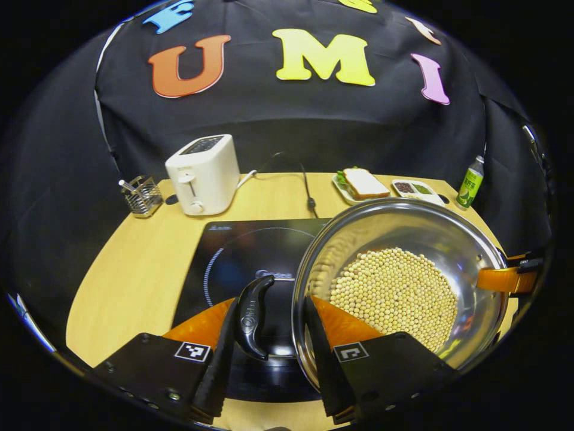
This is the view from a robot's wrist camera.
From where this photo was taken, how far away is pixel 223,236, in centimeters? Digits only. 31.0
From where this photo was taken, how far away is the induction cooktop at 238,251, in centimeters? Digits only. 28.3
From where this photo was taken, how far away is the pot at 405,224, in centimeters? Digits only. 21.4
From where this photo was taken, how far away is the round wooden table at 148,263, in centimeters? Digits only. 29.8
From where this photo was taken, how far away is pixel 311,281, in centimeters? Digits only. 15.6
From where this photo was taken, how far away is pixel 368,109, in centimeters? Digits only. 53.6
